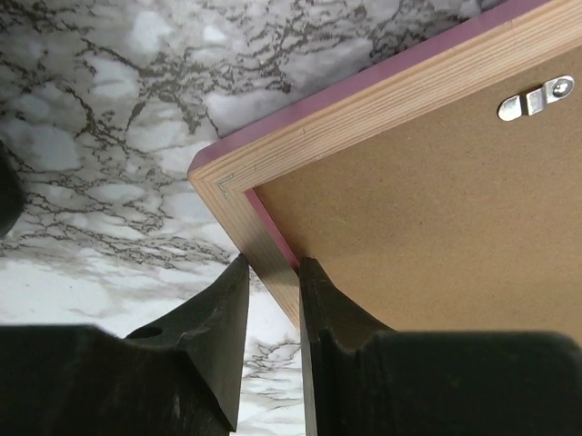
> Tell me which of point (46, 290) and point (82, 95) sits nearer to the lens.
Point (82, 95).
> Estimate the distance that separates point (46, 290) and point (212, 401). Report lengths in metres.
About 0.178 m.
> Point (391, 45) to point (192, 219), how far (metres)?
About 0.113 m.
> Checking: how far is point (212, 401) from my camera right now (metres)?
About 0.075 m.
